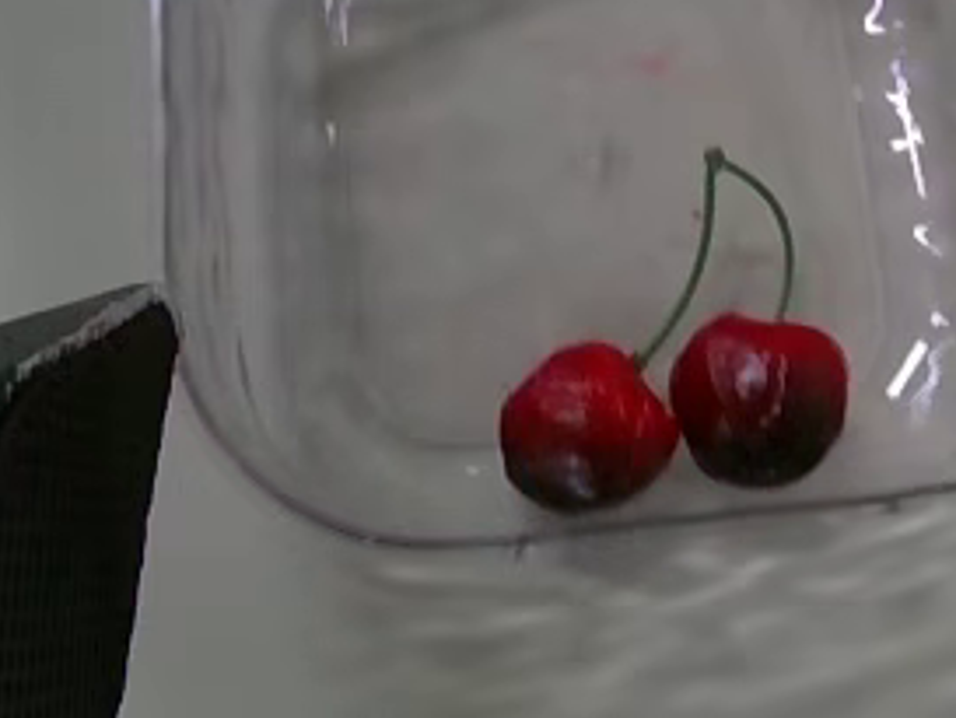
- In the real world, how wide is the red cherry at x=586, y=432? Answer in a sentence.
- I'd put it at 0.030 metres.
